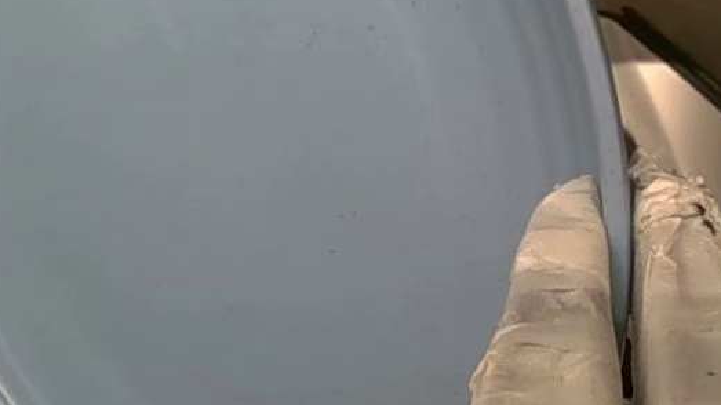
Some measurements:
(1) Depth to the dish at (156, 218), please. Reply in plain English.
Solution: Its depth is about 198 millimetres.
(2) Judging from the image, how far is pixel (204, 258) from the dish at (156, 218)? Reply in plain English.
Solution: That's roughly 14 millimetres.
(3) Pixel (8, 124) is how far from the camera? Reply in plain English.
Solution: Approximately 206 millimetres.
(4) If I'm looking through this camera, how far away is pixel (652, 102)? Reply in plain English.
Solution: The camera is 653 millimetres from pixel (652, 102).
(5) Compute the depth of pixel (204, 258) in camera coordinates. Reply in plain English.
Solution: Maybe 194 millimetres.
